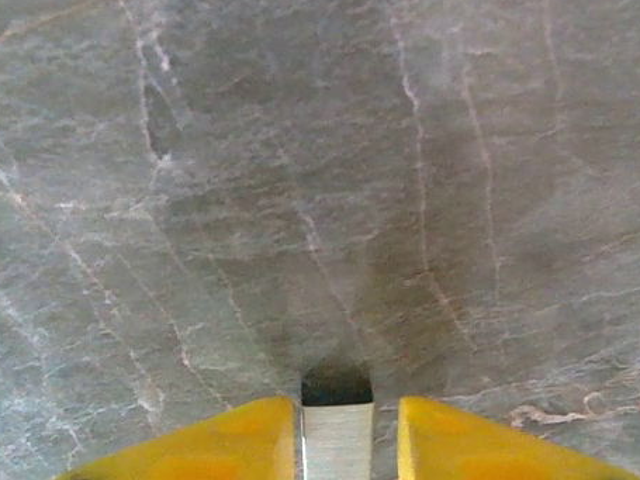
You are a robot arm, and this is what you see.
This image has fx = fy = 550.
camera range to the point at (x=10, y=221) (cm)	7.9
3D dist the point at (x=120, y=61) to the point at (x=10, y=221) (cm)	2.9
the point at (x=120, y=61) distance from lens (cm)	6.8
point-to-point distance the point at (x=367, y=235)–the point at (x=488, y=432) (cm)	3.2
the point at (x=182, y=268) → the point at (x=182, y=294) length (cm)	0.5
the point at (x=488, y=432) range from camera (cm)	7.6
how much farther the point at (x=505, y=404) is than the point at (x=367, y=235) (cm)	2.1
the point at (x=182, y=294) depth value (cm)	8.7
